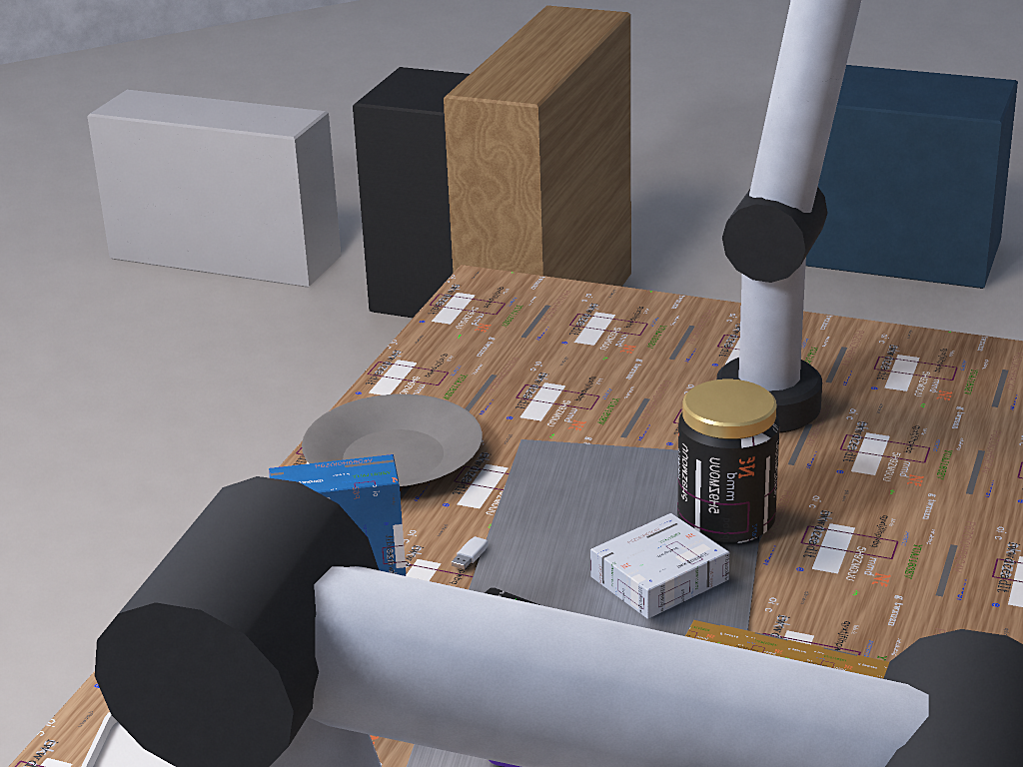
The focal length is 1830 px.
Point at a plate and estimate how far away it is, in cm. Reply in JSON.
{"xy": [400, 430], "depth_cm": 166.6}
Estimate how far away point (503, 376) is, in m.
1.757
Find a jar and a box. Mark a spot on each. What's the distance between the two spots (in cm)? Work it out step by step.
Jar: at (728, 460), depth ≈ 144.8 cm
Box: at (659, 565), depth ≈ 142.2 cm
Gap in the image plane ≈ 9.8 cm
Depth gap = 144.8 - 142.2 = 2.6 cm
Total distance = √(gap in the image plane² + depth gap²) = √(9.8² + 2.6²) = 10.1 cm
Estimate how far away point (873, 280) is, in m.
3.352
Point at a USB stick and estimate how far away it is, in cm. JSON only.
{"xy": [470, 552], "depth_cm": 148.2}
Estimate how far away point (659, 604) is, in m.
1.410
